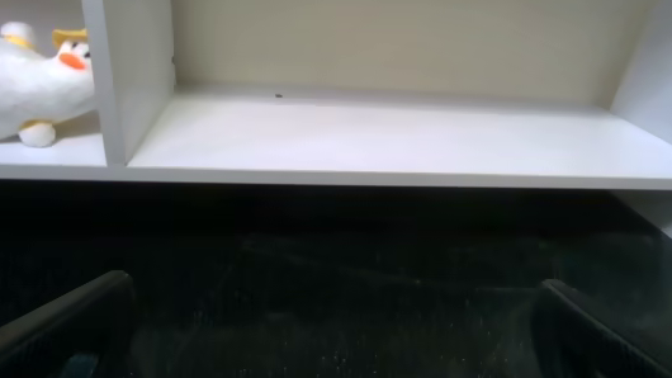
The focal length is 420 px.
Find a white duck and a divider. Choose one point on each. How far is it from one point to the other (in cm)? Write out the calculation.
White duck: pixel (6, 74), depth ≈ 28.5 cm
Divider: pixel (121, 37), depth ≈ 28.1 cm
Difference across the image ≈ 8.5 cm
Depth difference = 28.5 − 28.1 = 0.4 cm
Straight-line distance = √(difference across the image² + depth difference²) = √(8.5² + 0.4²) = 8.5 cm
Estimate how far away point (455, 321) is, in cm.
31.9
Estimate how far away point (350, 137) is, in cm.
36.9
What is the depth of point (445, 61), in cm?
49.4
